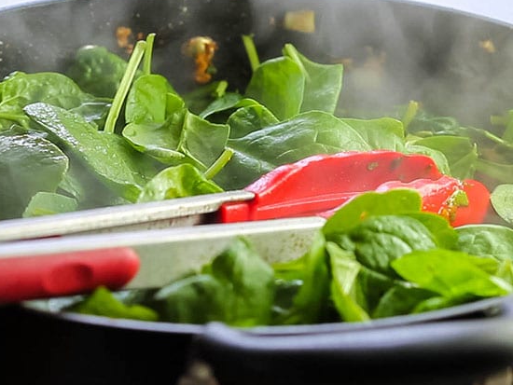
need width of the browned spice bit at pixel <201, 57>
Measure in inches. 0.6 in
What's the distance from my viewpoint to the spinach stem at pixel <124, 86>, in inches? 24.0 in
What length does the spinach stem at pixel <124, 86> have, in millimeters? 44 mm
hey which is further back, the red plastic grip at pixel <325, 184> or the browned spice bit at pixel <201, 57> the browned spice bit
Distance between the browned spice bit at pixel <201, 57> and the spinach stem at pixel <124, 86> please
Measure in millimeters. 76 mm
